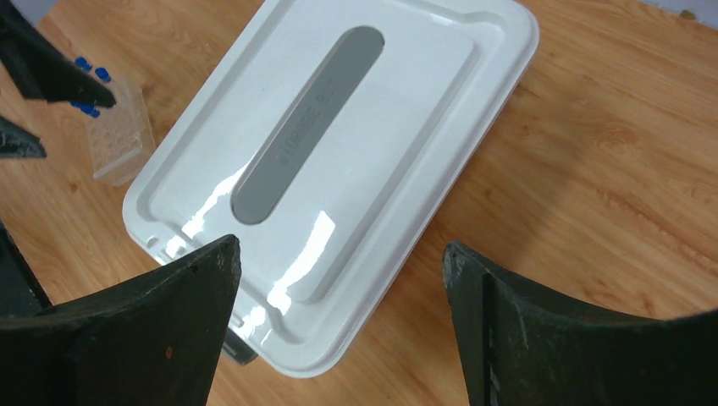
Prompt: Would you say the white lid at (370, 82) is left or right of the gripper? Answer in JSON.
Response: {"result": "right"}

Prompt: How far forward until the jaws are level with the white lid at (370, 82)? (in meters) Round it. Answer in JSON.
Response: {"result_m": 0.14}

